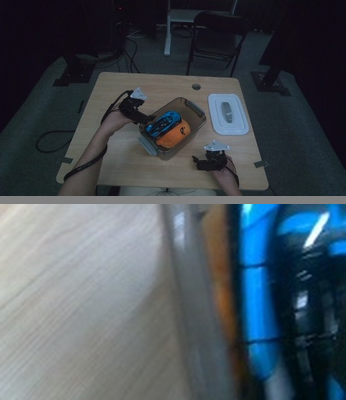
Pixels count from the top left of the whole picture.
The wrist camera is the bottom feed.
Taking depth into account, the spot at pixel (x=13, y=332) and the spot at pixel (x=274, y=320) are 15.2 cm apart.
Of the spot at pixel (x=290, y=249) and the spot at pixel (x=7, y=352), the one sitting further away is the spot at pixel (x=7, y=352).
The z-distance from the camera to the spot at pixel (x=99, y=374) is 24.2 cm.
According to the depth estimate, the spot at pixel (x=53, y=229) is 27.7 cm from the camera.
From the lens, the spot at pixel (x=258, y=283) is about 16.9 cm away.
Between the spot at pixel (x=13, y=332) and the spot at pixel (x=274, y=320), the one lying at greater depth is the spot at pixel (x=13, y=332).
